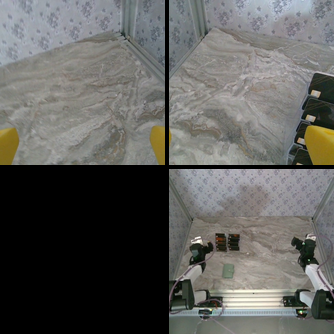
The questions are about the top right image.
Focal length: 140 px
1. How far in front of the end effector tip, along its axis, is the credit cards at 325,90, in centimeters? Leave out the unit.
8.7
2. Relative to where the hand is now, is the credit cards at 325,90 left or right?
right
